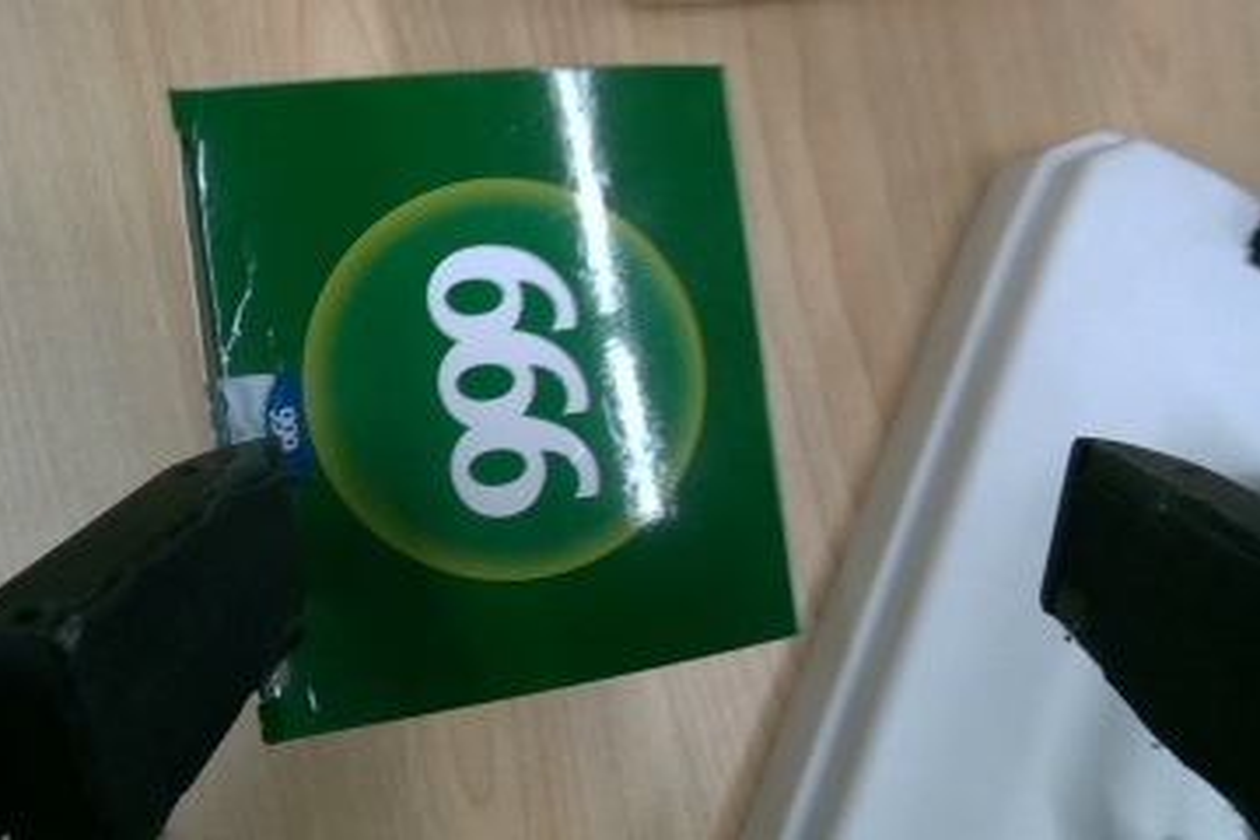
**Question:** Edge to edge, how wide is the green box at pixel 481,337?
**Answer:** roughly 7 cm

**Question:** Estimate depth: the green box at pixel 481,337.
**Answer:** roughly 10 cm

